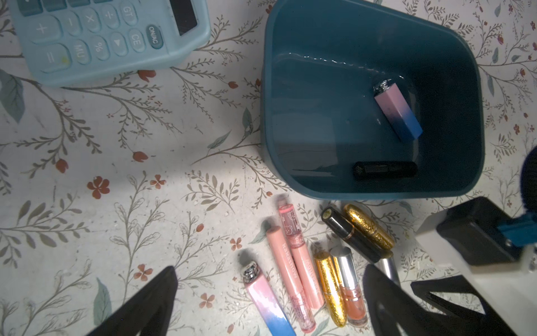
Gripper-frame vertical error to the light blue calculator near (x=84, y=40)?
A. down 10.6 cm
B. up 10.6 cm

B.

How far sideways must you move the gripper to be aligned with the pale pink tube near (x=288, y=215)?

Right 2.0 cm.

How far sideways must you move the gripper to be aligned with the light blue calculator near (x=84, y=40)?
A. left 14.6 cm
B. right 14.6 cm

A.

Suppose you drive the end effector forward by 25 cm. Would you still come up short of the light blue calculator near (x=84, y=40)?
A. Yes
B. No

B.

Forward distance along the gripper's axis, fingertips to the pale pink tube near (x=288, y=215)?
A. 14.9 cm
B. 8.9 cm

B.

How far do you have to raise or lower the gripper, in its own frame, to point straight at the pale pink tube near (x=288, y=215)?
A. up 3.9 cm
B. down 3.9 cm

B.

